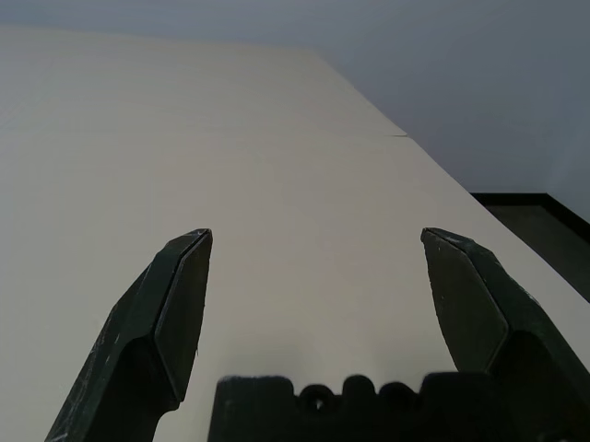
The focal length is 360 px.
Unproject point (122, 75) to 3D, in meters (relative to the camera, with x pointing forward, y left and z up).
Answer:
(0.570, 0.265, 0.229)

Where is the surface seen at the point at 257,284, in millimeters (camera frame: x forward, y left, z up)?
(230, 20, -40)

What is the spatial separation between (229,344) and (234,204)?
13.6cm

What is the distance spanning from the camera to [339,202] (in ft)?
1.051

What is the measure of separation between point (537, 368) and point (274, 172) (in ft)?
0.985

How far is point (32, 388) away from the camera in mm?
164

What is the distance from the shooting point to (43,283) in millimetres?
213

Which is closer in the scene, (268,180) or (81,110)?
(268,180)

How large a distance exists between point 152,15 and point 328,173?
670 mm

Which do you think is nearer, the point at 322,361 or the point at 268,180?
the point at 322,361

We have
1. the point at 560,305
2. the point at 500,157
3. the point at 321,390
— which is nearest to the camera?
the point at 321,390

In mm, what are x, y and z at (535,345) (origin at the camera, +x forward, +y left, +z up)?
(72, -49, -25)

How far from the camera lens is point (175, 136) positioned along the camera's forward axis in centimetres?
40.0

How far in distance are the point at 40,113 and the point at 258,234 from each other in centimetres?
33.2

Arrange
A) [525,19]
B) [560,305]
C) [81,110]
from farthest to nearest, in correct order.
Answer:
[525,19]
[81,110]
[560,305]

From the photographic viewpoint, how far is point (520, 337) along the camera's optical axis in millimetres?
74

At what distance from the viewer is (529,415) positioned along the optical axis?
0.241ft

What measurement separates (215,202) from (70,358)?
0.514 ft

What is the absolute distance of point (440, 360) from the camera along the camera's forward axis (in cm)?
19.6

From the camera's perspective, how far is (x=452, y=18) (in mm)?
954

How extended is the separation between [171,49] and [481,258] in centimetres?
81.9

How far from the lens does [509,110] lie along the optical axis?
1196mm
